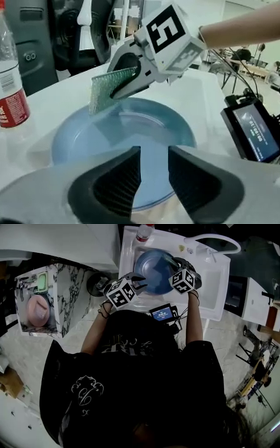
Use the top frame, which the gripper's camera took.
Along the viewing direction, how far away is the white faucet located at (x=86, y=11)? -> 19.0 cm
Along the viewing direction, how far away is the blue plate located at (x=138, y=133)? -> 26.6 cm
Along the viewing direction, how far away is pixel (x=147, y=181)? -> 18.0 cm
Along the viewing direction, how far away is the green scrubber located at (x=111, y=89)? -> 23.2 cm
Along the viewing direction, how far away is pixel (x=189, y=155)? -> 9.5 cm
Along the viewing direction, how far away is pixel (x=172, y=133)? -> 25.5 cm
